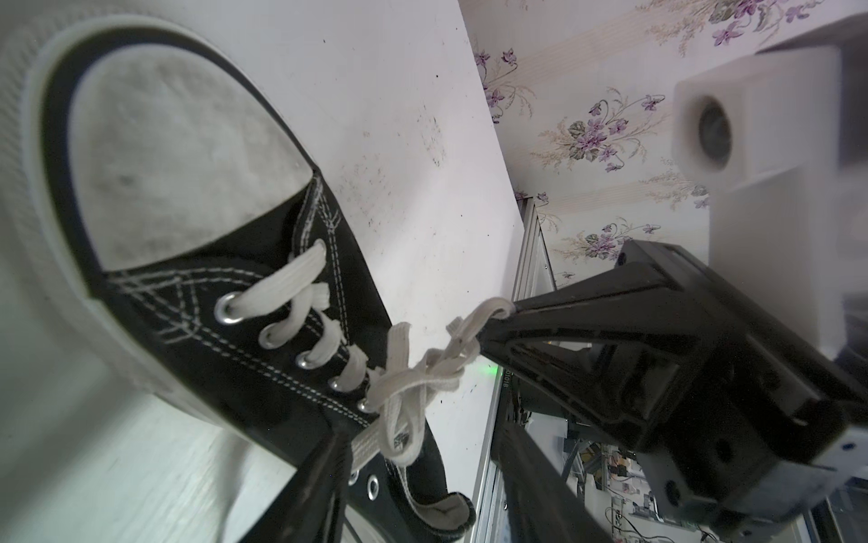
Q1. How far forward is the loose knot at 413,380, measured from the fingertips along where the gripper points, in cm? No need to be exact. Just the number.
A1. 2

